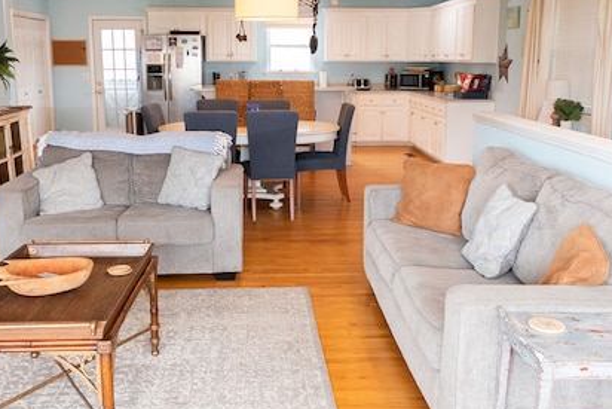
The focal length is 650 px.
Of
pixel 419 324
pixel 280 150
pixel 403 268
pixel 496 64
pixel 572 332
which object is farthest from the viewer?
pixel 496 64

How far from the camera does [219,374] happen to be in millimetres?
2924

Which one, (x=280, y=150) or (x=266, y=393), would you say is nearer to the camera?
(x=266, y=393)

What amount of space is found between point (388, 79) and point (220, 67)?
266cm

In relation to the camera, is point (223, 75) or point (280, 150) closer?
point (280, 150)

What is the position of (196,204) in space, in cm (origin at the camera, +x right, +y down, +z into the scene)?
(-69, 0, 411)

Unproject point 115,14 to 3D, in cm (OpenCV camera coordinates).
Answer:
(-289, -288, 974)

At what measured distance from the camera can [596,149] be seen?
3051 mm

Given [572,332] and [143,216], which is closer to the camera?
[572,332]

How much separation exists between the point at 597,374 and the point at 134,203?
3.20 m

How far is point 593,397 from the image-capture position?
219 centimetres

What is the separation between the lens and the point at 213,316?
11.7ft

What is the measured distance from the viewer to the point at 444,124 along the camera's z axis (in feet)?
26.4

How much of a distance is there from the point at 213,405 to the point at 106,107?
8182 millimetres

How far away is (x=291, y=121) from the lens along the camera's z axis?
535 centimetres

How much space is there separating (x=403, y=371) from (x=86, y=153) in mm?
2575

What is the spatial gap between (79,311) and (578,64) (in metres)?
4.90

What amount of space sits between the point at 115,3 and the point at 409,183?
294 inches

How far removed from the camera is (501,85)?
25.8 feet

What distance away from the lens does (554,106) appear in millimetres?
5370

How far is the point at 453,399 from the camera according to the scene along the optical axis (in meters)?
2.20

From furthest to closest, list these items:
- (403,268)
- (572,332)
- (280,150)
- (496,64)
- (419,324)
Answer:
(496,64) → (280,150) → (403,268) → (419,324) → (572,332)

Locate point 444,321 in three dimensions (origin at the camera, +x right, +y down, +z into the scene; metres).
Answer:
(0.48, 0.40, 2.27)
